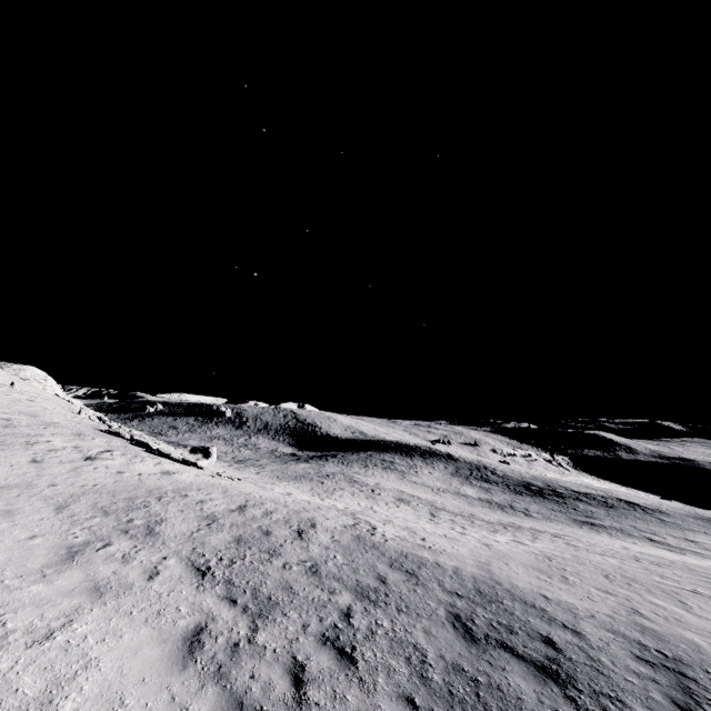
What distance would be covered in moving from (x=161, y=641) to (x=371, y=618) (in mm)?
4287

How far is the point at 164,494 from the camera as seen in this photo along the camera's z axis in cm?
1329

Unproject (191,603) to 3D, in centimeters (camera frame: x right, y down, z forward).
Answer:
(-347, 525, 752)

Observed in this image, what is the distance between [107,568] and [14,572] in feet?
5.21

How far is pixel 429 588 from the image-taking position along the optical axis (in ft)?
32.1

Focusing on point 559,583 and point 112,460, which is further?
point 112,460

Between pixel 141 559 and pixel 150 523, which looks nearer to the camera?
pixel 141 559

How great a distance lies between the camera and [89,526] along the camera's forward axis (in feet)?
31.8

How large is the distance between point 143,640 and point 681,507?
2969 inches

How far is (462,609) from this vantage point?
8.98 m

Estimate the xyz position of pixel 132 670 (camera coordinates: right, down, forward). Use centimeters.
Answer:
(-355, 502, 567)

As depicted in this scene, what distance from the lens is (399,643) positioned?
24.2 feet

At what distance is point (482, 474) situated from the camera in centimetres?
6675

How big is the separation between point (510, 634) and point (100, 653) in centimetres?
824

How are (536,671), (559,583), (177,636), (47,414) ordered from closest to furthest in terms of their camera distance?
(177,636) < (536,671) < (559,583) < (47,414)

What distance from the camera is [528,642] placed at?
799cm

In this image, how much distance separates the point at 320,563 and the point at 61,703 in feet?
20.7

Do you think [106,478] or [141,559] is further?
[106,478]

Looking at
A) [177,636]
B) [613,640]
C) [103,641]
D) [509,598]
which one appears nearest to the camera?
[103,641]

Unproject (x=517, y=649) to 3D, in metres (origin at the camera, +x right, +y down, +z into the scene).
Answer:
(3.50, 6.37, 7.71)

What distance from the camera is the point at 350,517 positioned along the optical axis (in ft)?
55.1

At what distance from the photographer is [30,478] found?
37.9ft

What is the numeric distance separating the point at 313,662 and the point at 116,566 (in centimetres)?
510
